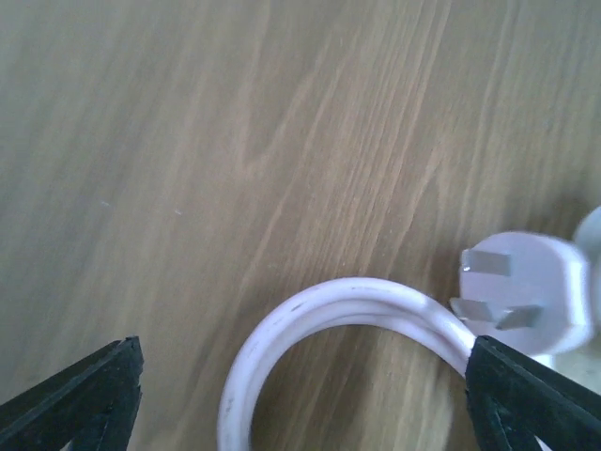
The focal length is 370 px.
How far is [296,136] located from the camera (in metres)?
0.15

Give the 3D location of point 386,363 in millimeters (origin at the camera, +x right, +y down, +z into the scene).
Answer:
(31, 47, 128)

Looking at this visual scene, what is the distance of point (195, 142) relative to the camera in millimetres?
152

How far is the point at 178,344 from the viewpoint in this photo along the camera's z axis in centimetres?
13.6

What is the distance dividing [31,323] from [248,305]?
8.6 centimetres

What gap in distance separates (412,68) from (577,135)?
0.222ft

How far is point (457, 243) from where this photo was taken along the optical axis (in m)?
0.14

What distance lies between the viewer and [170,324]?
0.14 metres

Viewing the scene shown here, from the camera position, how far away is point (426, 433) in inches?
4.84

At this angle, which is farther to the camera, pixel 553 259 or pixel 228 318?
pixel 228 318

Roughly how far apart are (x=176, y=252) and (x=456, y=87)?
0.13m

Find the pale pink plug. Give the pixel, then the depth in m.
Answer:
(531, 301), 0.097 m

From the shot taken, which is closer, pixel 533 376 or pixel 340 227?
pixel 533 376

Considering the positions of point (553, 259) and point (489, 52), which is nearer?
point (553, 259)

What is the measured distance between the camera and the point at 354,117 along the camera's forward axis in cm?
14.8

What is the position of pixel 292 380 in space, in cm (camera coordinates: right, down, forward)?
(-0.2, 5.3, 13.0)

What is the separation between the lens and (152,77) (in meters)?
0.16

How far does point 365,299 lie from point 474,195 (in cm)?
6.1
